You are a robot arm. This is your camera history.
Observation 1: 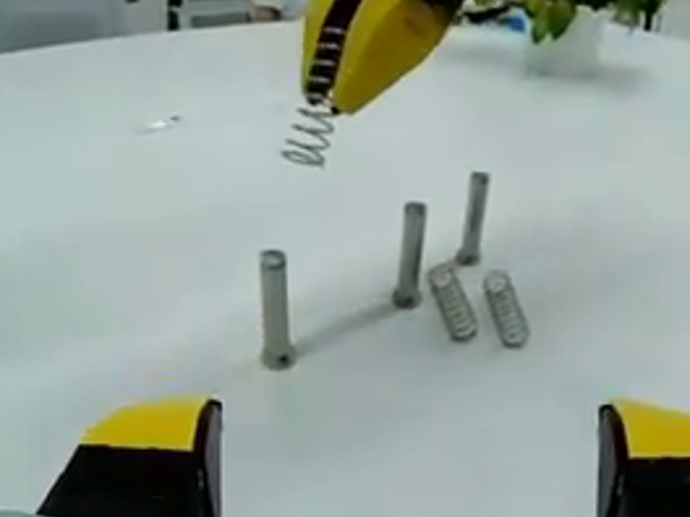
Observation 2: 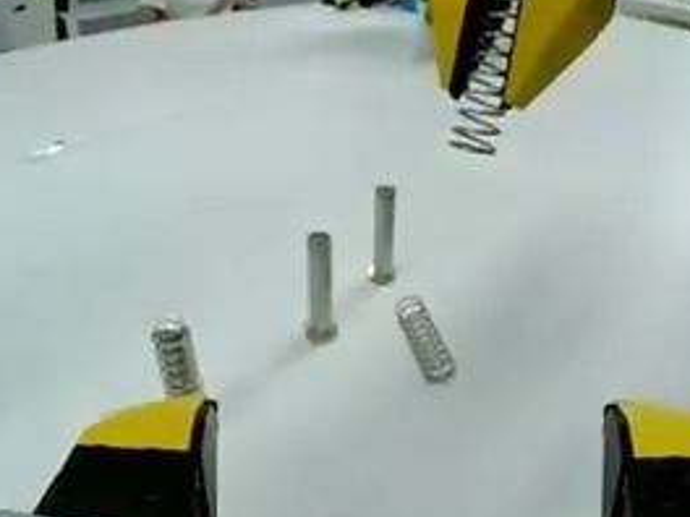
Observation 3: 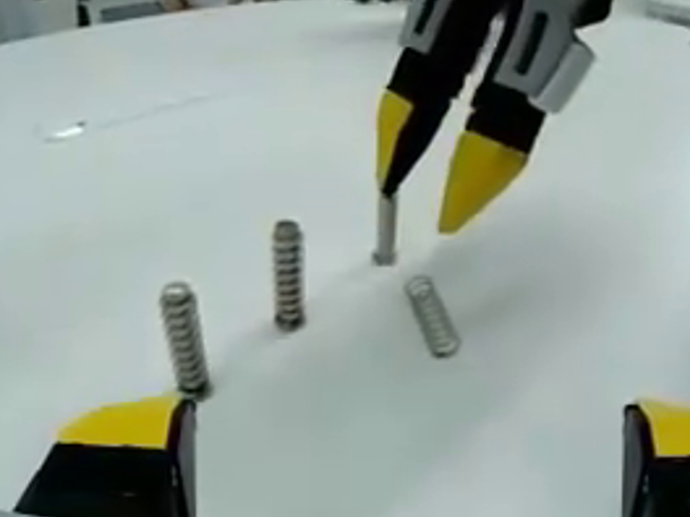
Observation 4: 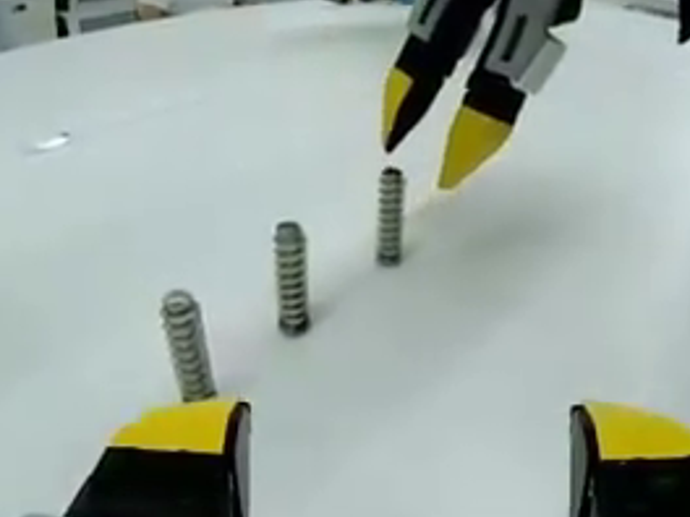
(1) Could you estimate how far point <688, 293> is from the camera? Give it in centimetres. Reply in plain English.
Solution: 29 centimeters from the camera.
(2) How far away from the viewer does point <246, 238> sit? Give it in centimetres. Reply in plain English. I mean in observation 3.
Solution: It's about 36 centimeters away.
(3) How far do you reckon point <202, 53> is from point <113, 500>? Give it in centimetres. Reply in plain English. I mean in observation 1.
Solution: Best guess: 92 centimeters.
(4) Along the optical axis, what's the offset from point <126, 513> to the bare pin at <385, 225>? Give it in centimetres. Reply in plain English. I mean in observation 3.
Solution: 25 centimeters more distance.
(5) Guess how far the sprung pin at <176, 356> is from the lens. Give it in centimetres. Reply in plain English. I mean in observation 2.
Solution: Around 20 centimeters.
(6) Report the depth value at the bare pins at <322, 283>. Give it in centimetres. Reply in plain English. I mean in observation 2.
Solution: I'd estimate 27 centimeters.
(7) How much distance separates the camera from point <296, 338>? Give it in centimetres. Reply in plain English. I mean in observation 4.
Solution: Looks like 28 centimeters.
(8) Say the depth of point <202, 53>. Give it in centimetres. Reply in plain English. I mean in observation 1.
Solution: Around 88 centimeters.
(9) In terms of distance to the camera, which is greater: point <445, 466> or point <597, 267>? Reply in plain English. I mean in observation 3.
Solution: The more distant is point <597, 267>.
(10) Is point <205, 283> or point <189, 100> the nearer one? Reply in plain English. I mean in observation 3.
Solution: Point <205, 283> is in front.
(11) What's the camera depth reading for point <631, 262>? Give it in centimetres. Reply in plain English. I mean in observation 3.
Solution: Around 34 centimeters.
